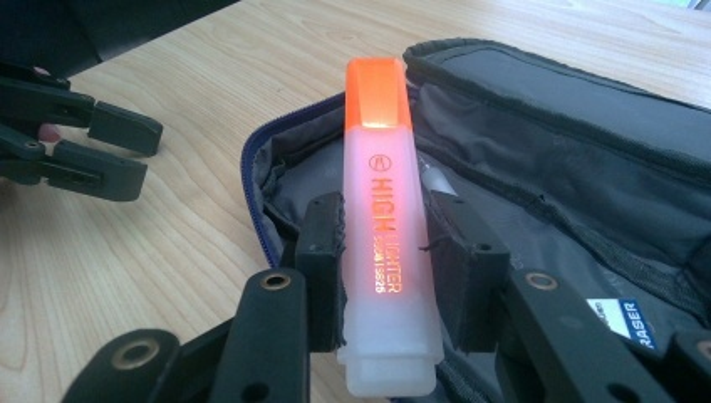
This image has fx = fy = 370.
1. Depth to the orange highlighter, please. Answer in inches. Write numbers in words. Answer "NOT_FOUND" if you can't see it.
Four inches
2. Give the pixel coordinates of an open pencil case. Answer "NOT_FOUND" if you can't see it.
[569, 168]
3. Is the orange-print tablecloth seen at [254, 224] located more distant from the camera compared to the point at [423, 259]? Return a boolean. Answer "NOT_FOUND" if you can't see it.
NOT_FOUND
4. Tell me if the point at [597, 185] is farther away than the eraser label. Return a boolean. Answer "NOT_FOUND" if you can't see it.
True
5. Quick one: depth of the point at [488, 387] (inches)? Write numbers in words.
Five inches
